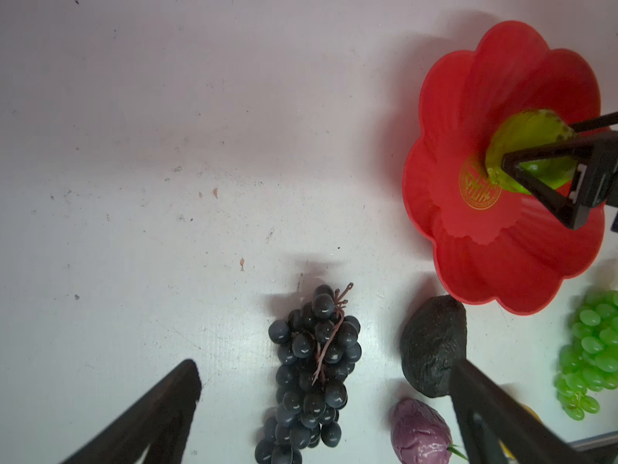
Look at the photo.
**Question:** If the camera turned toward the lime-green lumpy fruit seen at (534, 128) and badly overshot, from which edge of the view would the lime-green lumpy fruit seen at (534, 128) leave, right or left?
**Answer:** Left

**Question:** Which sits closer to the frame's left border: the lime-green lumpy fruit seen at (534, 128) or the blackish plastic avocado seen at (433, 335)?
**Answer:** The blackish plastic avocado

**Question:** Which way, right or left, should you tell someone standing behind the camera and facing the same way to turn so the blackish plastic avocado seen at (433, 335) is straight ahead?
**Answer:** Right

